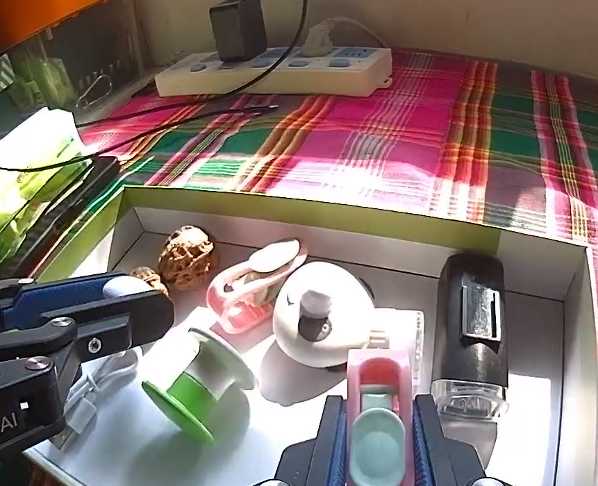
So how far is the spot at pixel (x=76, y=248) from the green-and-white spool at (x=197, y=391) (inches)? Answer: 5 inches
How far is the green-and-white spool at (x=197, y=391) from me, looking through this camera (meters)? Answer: 0.14 meters
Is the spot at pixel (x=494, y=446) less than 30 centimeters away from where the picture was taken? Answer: yep
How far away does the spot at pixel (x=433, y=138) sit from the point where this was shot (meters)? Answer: 0.29 meters
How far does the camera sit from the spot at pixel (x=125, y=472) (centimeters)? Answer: 14 centimeters
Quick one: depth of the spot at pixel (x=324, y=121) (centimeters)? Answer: 32 centimeters
